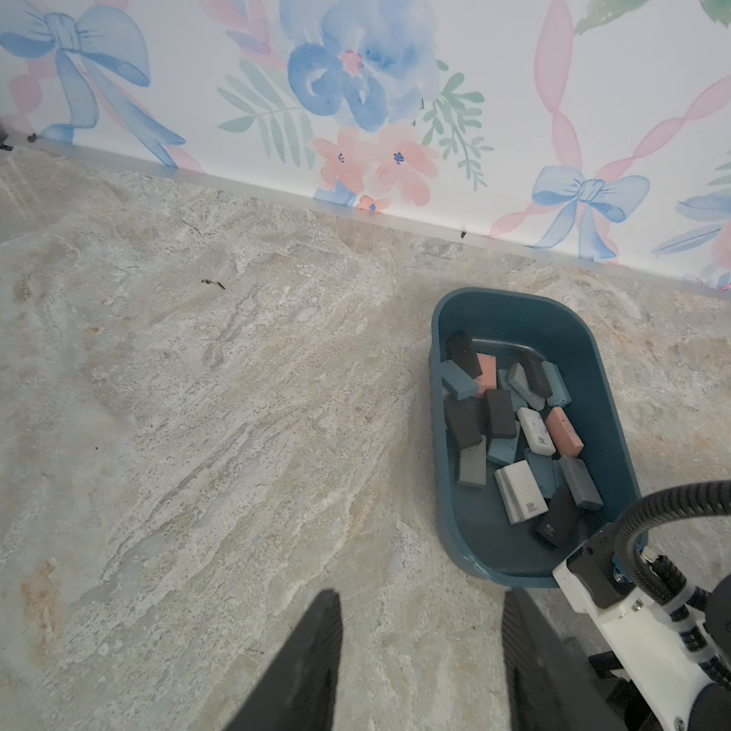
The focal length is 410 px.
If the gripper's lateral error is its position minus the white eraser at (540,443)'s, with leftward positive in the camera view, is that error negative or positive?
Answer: positive
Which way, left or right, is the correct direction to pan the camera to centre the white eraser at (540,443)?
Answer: right
